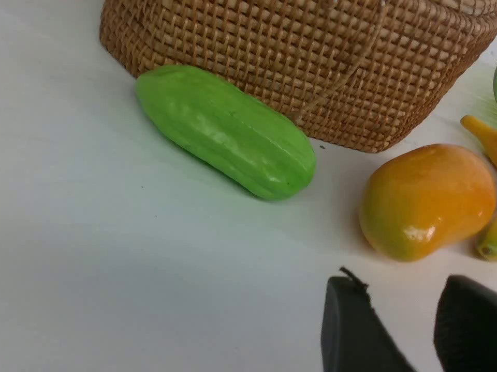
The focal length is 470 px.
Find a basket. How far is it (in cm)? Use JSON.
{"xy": [352, 63], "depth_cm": 30.0}
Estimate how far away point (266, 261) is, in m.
0.266
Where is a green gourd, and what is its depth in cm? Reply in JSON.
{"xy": [212, 119], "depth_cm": 27.2}
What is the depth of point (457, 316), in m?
0.103
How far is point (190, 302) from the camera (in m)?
0.227
